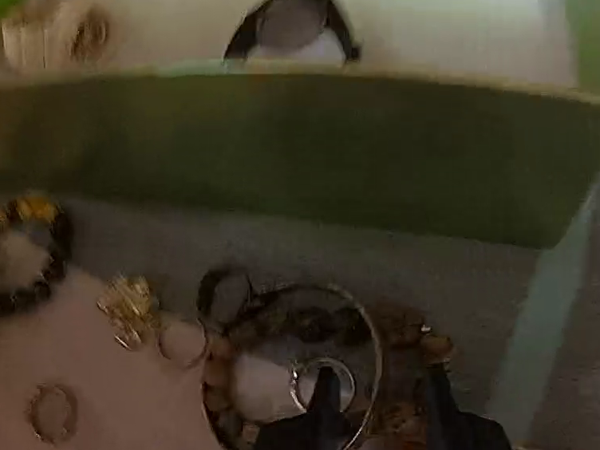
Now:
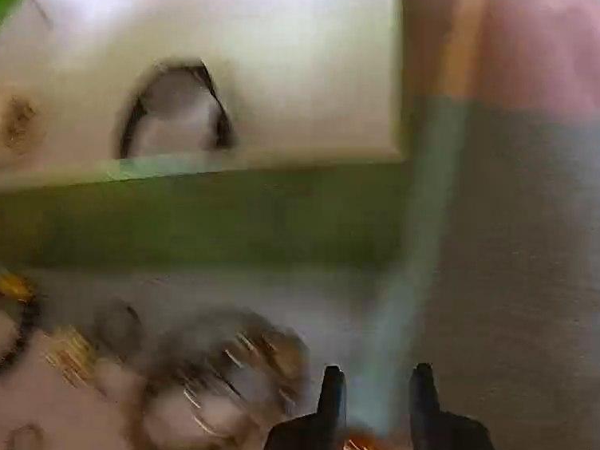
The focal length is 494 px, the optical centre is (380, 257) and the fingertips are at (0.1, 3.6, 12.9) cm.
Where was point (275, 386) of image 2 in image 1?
[415, 364]
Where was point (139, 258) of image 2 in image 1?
[236, 199]
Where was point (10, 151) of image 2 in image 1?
[78, 66]
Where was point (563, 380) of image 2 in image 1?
out of view
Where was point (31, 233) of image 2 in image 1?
[97, 152]
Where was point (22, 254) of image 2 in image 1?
[82, 178]
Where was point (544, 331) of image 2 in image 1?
out of view
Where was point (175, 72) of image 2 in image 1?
out of view
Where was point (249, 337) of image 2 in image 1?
[366, 307]
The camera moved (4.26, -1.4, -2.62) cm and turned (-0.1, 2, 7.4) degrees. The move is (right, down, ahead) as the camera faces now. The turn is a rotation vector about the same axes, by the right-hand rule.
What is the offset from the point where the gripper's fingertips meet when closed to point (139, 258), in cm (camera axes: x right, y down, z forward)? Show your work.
Same point in image 1: (236, 199)
Lens distortion: too large to triangulate
Depth by eye ≈ 18.6 cm
Right of the camera ≈ -9.9 cm
Down from the camera ≈ 0.0 cm
From the fingertips = (right, down, depth) − fingertips = (-9.9, 0.0, 18.6) − (0.1, 3.6, 12.9) = (-10.0, -3.6, 5.7) cm
Would the fingertips close on that exact spot? no
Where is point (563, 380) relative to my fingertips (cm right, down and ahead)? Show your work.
Same point in image 1: out of view, so can't triangulate
Depth by eye ≈ 16.7 cm
Right of the camera ≈ 6.7 cm
Down from the camera ≈ 4.5 cm
From the fingertips = (right, down, depth) − fingertips = (6.7, 4.5, 16.7) − (0.1, 3.6, 12.9) = (6.6, 0.9, 3.8) cm
Would the fingertips close on that exact spot? no
